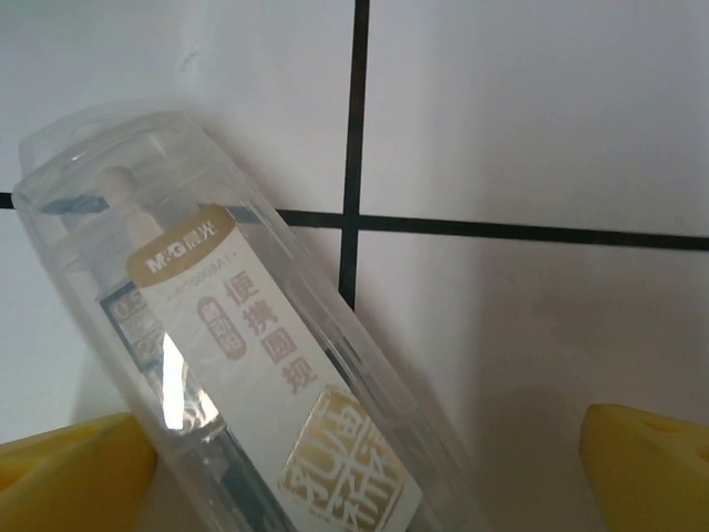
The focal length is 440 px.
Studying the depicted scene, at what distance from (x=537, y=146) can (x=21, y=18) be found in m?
0.134

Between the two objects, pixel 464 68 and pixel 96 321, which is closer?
pixel 96 321

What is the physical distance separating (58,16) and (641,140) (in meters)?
0.153

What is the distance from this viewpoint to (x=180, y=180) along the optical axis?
0.091 meters

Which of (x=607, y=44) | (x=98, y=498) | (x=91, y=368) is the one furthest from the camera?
(x=607, y=44)

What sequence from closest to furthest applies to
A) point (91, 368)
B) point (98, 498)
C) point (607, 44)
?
point (98, 498) < point (91, 368) < point (607, 44)

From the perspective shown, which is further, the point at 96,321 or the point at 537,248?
the point at 537,248

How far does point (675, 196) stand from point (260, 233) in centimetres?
10.4

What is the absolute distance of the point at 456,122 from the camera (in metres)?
0.111

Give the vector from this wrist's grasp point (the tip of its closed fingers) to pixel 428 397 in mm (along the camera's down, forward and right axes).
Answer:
(-6, 6, 15)

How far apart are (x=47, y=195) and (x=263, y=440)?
0.067m

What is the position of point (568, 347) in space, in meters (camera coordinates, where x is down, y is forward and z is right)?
(0.018, 0.103, 0.051)

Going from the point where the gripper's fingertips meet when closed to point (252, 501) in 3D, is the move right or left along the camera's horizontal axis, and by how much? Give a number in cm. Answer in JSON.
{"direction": "left", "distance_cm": 2.0}

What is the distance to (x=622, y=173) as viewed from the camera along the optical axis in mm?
111

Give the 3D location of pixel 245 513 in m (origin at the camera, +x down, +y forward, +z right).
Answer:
(0.044, 0.078, -0.020)

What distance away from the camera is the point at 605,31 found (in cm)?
11.8

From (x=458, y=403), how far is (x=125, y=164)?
9.0 cm

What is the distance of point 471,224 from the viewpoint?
107 millimetres

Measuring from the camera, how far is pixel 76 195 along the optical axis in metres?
0.089

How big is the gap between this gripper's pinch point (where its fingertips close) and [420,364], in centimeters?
2.0

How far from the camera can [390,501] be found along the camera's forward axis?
7.9cm

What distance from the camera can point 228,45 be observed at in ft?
0.362

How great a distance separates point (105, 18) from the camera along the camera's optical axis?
110 millimetres

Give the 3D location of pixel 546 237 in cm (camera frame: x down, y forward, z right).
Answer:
(-0.8, 10.7, 4.7)

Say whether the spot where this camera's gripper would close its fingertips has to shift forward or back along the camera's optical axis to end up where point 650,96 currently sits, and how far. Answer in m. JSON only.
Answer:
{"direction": "forward", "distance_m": 0.022}

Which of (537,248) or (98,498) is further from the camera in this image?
(537,248)
